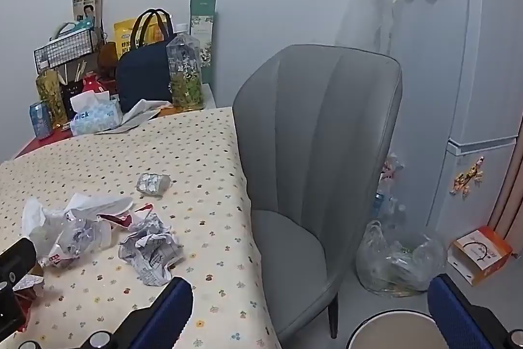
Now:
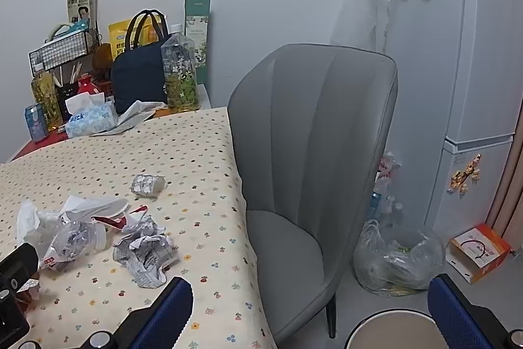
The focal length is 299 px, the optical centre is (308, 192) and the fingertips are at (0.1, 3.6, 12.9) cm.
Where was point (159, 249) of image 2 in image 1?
[164, 247]
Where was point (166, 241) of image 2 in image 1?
[172, 239]
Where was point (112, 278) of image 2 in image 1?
[117, 276]
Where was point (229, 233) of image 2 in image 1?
[235, 232]
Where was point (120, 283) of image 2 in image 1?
[125, 281]
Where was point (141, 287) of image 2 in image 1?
[146, 285]
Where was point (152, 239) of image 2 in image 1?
[158, 237]
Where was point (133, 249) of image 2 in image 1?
[139, 247]
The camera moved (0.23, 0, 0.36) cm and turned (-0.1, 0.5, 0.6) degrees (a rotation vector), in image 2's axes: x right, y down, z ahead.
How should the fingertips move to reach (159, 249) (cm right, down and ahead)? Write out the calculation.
In image 1: (164, 247)
Lens distortion: too large to triangulate
Depth by eye ≈ 26.2 cm
Right of the camera ≈ -14.5 cm
Down from the camera ≈ 5.6 cm
From the fingertips = (right, down, depth) - fingertips = (-14.5, 5.6, 26.2) - (0.1, 3.6, 12.9) = (-14.6, 2.0, 13.3) cm
Between the fingers? no
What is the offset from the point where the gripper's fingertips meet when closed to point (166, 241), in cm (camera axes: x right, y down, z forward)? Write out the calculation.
In image 1: (172, 239)
Lens distortion: too large to triangulate
Depth by eye ≈ 26.2 cm
Right of the camera ≈ -13.7 cm
Down from the camera ≈ 4.7 cm
From the fingertips = (right, down, depth) - fingertips = (-13.7, 4.7, 26.2) - (0.1, 3.6, 12.9) = (-13.8, 1.1, 13.3) cm
Between the fingers? no
